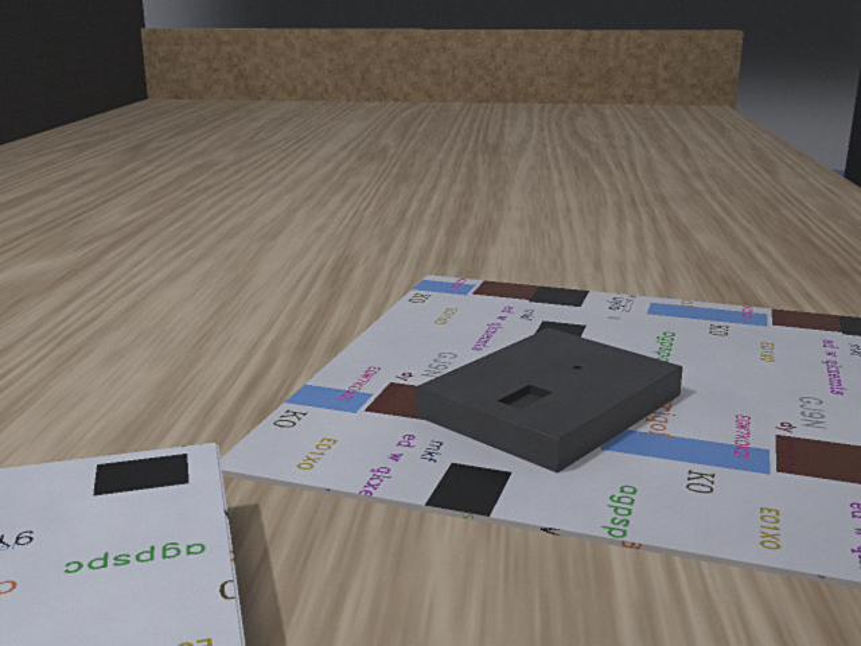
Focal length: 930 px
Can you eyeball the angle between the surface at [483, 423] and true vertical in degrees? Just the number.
0
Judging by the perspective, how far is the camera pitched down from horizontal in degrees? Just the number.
20
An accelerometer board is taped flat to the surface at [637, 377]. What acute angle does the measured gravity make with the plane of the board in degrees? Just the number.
90
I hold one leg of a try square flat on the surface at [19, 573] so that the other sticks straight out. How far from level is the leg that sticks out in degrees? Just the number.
90
